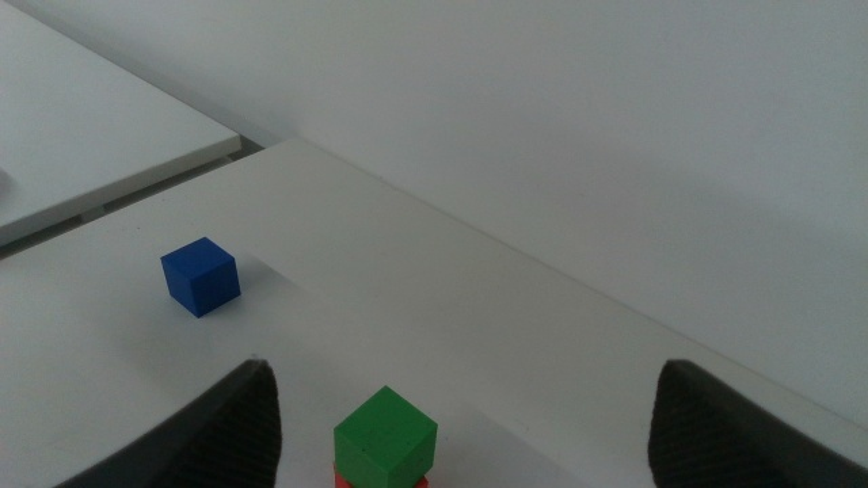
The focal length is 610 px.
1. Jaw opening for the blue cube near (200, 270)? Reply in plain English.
I'd put it at 0.074 meters.
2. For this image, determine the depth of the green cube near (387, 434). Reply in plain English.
0.404 meters.
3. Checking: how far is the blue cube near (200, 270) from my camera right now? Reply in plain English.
The camera is 0.583 meters from the blue cube near (200, 270).
